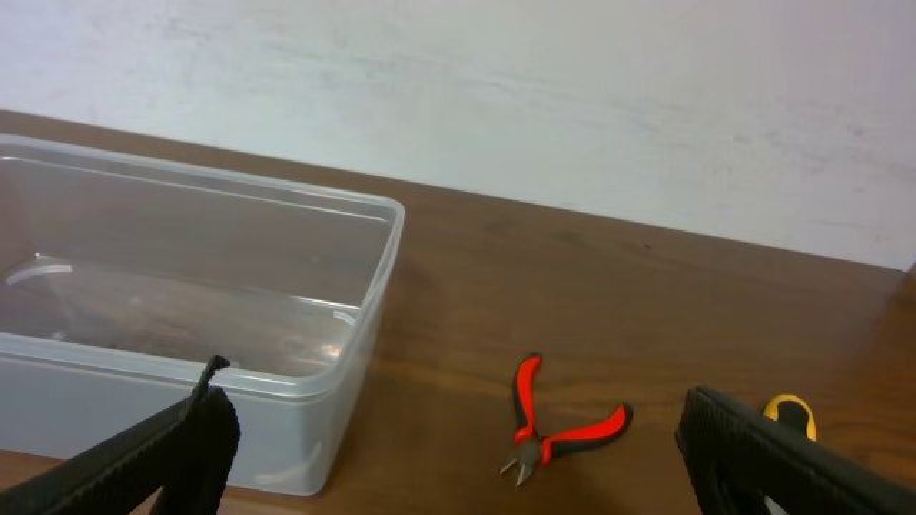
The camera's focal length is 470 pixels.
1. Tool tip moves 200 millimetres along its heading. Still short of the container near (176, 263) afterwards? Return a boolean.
True
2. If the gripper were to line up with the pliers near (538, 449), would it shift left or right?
Right
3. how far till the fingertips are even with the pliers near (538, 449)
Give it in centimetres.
14 centimetres
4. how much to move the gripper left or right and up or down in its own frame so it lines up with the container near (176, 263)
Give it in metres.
0.23 metres to the left, 0.09 metres down
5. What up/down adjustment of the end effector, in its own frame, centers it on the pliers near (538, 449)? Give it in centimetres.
16 centimetres down
